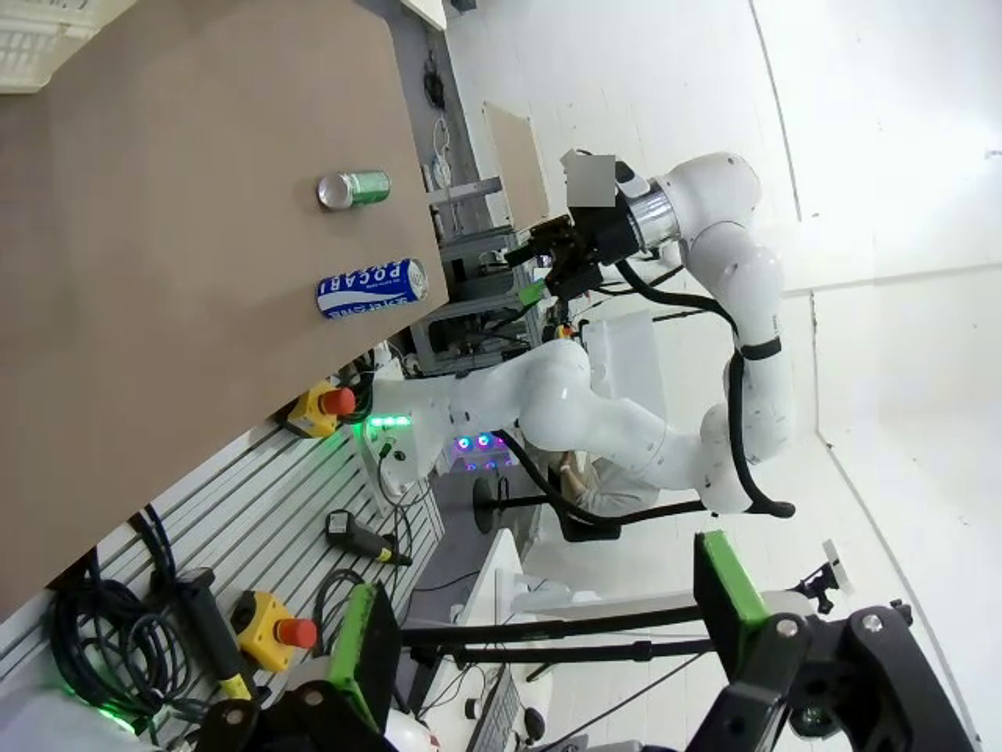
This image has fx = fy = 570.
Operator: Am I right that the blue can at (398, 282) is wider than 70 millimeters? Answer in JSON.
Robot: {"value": false}
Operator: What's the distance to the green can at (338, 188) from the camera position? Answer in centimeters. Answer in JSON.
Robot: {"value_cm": 68.9}
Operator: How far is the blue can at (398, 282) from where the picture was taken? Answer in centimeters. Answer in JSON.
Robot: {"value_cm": 64.5}
